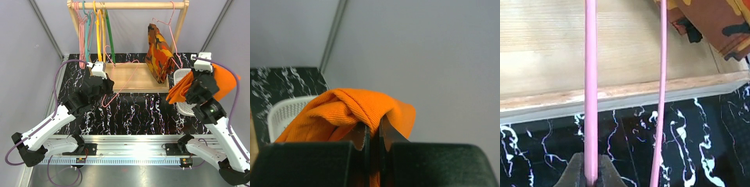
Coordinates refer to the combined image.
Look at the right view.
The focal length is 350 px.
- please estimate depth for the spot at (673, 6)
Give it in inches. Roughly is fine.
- 20 inches
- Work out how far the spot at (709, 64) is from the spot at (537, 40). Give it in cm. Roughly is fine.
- 27 centimeters
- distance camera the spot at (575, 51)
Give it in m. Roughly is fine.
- 0.51 meters
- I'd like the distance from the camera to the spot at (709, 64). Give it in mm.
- 582 millimeters
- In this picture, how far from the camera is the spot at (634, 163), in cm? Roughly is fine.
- 48 centimeters
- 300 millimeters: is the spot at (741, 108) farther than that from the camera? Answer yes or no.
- yes
